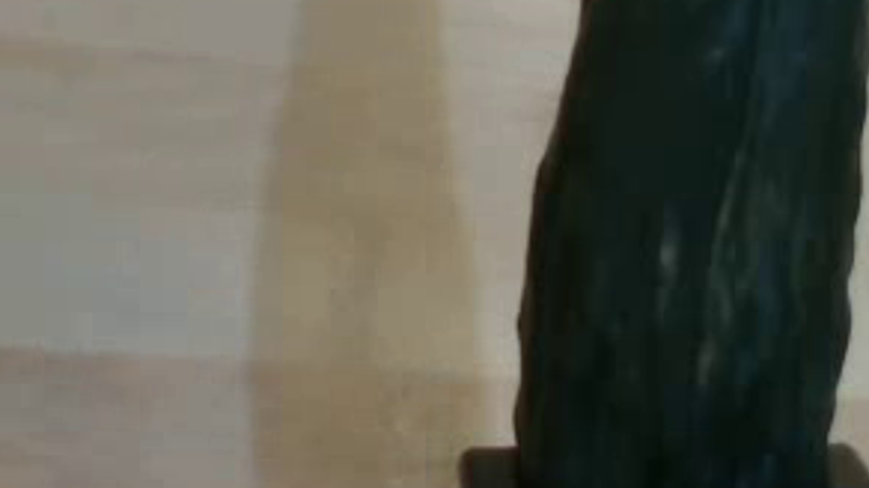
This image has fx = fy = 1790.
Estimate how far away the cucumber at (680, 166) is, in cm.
15.7
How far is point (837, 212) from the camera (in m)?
0.16
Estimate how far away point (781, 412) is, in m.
0.16
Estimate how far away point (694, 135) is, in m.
0.15
